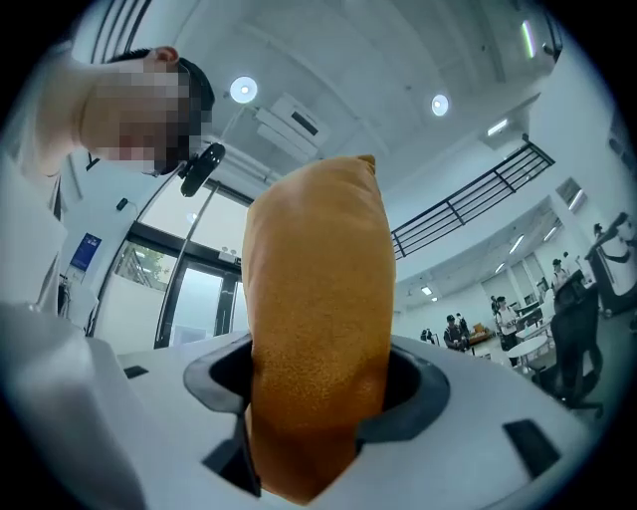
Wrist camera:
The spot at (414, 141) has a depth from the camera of 3.56 metres.
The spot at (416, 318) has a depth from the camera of 6.23 metres.
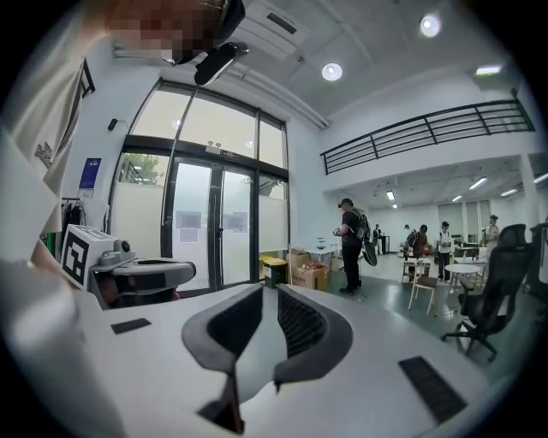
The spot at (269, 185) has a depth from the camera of 3.00 metres.
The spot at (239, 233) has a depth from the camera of 2.50 metres.
